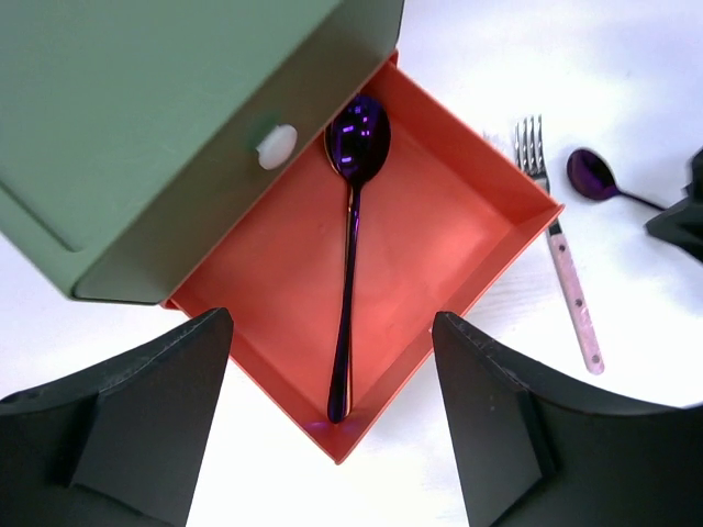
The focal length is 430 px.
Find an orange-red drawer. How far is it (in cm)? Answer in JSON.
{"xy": [439, 232], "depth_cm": 29.3}
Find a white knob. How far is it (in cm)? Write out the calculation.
Position in the image: (275, 145)
Edges: (260, 165), (294, 128)
Span in the image = √((294 - 260)² + (165 - 128)²) = 50 px
Real span ≈ 2.2 cm
Distance from the camera = focal length × real span / span in the image = 430 × 2.2 / 50 = 18.9 cm
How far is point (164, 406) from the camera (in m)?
0.098
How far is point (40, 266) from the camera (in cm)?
14.4
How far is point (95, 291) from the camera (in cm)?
15.5
